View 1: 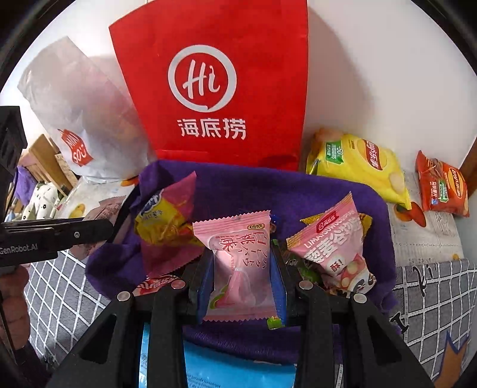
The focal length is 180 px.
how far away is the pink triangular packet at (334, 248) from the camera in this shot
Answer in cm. 11.3 centimeters.
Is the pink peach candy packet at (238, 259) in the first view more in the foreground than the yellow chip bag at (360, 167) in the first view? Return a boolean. True
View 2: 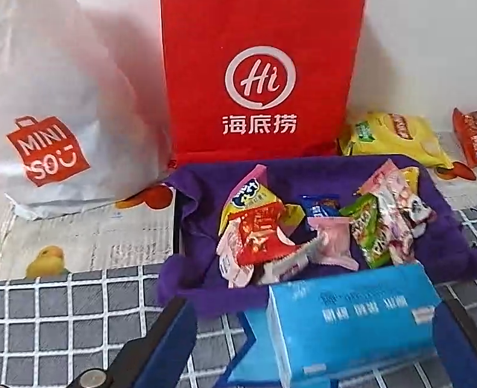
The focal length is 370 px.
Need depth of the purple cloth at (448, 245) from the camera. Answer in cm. 38.6 centimeters.
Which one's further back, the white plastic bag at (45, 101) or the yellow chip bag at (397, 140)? The yellow chip bag.
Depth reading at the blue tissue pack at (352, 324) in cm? 28.6 centimeters.
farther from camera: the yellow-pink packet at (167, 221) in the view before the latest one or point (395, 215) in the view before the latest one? Point (395, 215) in the view before the latest one.
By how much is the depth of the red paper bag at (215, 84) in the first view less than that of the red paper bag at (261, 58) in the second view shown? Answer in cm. 25.1 centimeters.
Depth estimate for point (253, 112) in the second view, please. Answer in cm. 46.6 centimeters.
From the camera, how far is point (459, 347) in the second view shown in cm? 8.1 centimeters.
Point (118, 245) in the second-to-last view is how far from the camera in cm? 19.7 centimeters.
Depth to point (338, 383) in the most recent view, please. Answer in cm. 30.1 centimeters.
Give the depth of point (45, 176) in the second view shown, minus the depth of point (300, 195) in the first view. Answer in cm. 20.1 centimeters.
